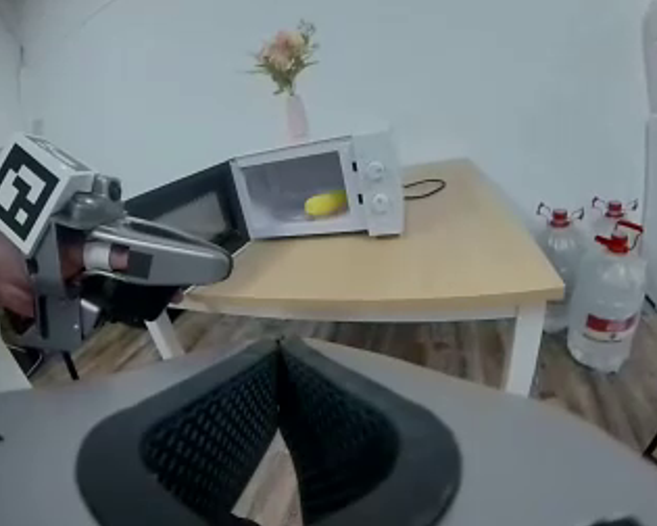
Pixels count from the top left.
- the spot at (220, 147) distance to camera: 150.6 cm
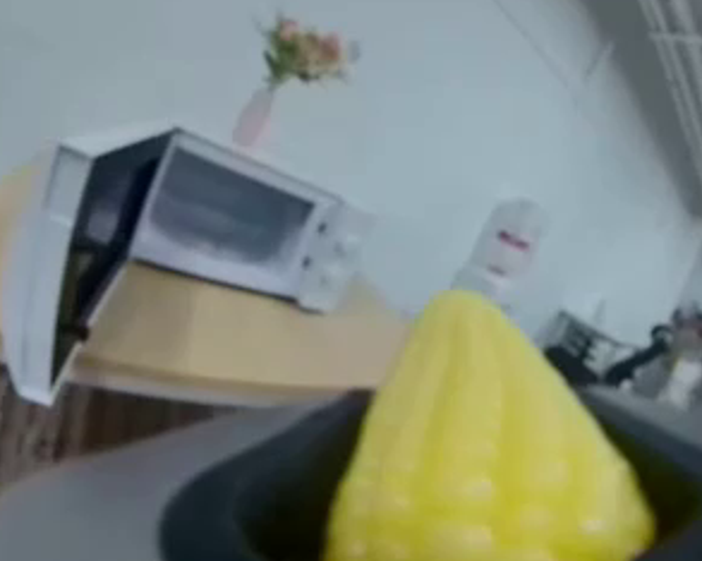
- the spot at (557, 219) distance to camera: 218.4 cm
